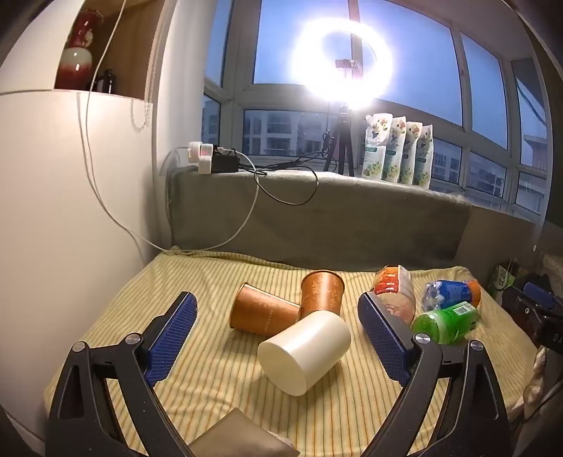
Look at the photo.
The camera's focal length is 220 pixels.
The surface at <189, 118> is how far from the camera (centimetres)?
59.9 cm.
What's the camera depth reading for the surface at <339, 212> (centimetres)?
46.8 cm.
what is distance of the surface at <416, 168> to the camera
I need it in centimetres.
59.4 cm.
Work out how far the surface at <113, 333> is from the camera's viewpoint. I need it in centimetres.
23.0 cm.
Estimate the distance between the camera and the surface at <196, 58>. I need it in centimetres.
52.5 cm.
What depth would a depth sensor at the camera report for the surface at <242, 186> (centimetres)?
46.4 cm.
